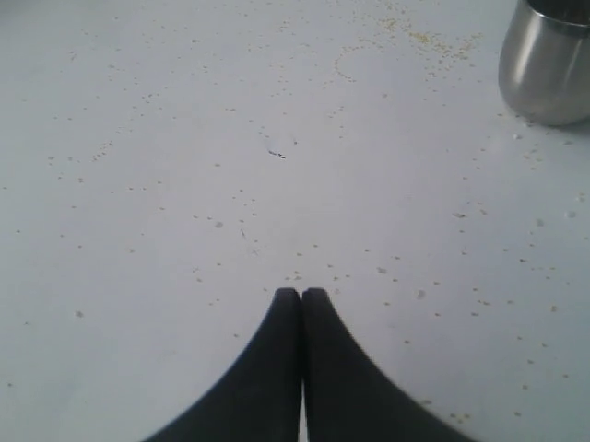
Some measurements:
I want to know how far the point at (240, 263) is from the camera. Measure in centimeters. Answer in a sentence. The range from the camera to the point at (240, 263) is 26.6 centimeters.
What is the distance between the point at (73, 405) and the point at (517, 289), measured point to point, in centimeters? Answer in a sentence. Taking depth into account, the point at (73, 405) and the point at (517, 289) are 23.0 centimeters apart.
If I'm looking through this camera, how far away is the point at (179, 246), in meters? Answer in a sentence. From where the picture was taken, the point at (179, 246) is about 0.280 meters away.
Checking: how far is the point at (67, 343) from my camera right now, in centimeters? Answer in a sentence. From the viewpoint of this photo, the point at (67, 343) is 24.7 centimeters away.
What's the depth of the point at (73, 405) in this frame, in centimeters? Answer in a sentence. The camera is separated from the point at (73, 405) by 22.5 centimeters.
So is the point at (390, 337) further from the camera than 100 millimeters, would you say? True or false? True
